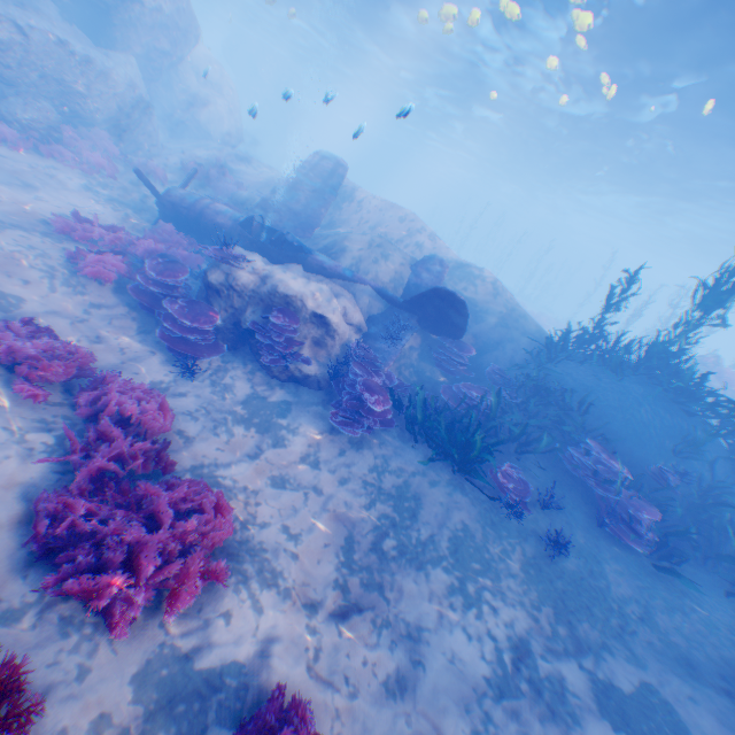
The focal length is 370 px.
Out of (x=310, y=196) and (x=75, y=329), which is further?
(x=310, y=196)

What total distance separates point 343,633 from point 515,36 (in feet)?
83.7

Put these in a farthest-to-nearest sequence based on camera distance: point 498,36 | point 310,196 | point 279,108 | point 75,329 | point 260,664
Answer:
point 279,108 → point 498,36 → point 310,196 → point 75,329 → point 260,664

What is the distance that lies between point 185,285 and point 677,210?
39.2 metres

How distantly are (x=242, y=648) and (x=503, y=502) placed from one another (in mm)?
5381

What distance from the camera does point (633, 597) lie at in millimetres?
6223

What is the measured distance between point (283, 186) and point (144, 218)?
5130 mm

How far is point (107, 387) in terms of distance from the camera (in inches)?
230

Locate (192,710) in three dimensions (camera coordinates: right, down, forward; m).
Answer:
(-1.55, 3.04, 3.26)

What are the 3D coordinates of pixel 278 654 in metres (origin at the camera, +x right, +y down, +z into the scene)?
(-1.00, 3.22, 4.12)

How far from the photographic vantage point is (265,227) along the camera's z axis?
1177 cm

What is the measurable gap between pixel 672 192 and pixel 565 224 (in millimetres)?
39759

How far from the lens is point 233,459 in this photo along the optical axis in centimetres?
668

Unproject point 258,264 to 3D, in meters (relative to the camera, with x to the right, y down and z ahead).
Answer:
(-2.67, -2.53, 9.05)

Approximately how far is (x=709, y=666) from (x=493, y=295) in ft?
35.6

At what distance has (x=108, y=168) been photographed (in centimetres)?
1406

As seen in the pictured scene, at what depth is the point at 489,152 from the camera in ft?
139

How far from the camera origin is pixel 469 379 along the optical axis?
1102cm

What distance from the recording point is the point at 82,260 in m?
8.31

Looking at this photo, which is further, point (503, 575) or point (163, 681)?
point (503, 575)

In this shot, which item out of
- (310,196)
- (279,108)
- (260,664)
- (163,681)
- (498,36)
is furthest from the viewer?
(279,108)

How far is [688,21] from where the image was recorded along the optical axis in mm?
12742
